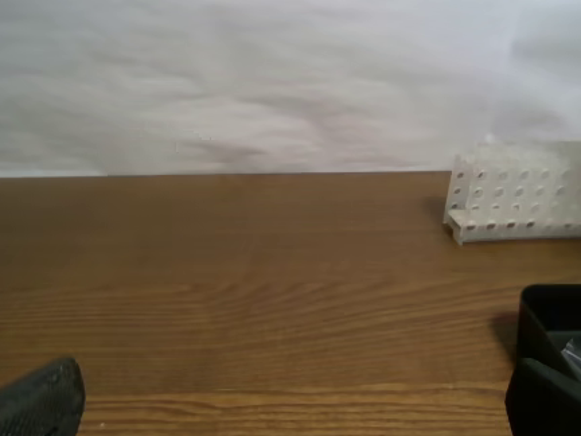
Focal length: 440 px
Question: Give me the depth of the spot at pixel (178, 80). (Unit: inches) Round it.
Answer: ~22 inches.

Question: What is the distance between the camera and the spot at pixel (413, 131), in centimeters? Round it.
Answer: ~61 centimeters.

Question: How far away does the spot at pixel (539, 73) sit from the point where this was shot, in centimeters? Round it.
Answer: ~58 centimeters.

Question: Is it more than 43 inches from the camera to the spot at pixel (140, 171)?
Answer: No.

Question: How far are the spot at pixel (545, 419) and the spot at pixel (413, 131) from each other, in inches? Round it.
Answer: ~22 inches.

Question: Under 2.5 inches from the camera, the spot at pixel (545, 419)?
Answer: No.

